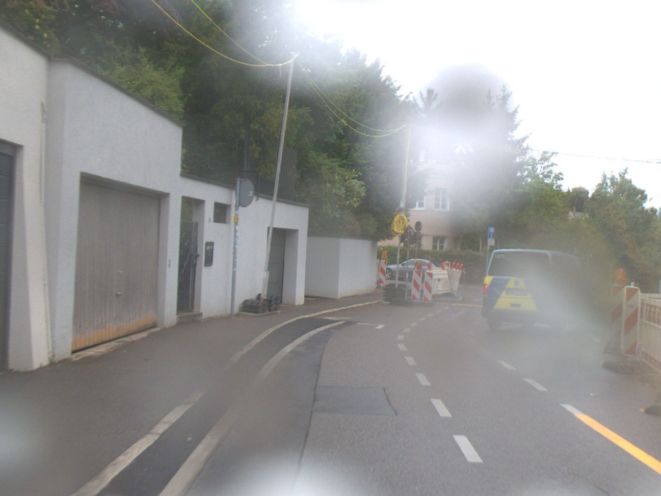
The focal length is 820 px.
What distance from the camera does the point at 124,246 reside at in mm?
12855

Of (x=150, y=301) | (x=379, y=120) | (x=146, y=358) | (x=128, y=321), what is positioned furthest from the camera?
(x=379, y=120)

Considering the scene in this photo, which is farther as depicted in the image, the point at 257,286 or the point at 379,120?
the point at 379,120

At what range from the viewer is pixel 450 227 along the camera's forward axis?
55.8 metres

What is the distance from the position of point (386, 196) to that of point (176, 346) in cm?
2019

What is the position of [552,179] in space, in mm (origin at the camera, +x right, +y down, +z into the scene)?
(20707, -6077, 75644)

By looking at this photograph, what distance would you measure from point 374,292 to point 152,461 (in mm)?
27210

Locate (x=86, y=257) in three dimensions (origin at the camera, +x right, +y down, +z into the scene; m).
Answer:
(-3.26, 0.12, 11.27)

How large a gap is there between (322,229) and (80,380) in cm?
1953

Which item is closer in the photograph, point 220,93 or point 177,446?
point 177,446

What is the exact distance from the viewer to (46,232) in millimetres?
10092

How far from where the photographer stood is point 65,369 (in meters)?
9.94

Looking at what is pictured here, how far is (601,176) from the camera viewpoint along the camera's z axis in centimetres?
7411

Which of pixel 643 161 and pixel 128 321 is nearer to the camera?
pixel 128 321

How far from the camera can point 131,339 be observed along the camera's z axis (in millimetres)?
12854

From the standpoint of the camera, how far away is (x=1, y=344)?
9291mm

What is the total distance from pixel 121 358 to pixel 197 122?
1063 centimetres

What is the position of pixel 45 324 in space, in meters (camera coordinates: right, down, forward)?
(-3.35, 0.86, 9.91)

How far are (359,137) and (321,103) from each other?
2.78m

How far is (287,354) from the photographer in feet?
41.4

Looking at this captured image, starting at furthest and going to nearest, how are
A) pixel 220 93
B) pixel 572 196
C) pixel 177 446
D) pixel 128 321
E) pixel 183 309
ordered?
pixel 572 196 → pixel 220 93 → pixel 183 309 → pixel 128 321 → pixel 177 446

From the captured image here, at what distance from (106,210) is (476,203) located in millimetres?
43502

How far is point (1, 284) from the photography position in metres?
9.33
